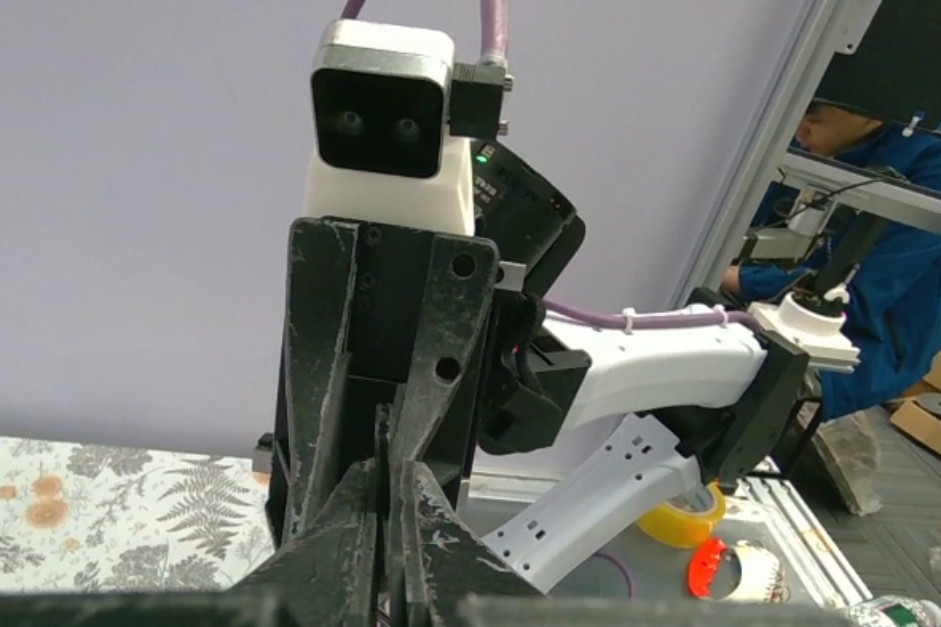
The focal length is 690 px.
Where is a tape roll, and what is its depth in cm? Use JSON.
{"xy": [680, 522], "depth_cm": 81.2}
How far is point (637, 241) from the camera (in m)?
0.722
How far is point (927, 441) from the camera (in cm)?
268.8
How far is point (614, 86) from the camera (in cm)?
63.0
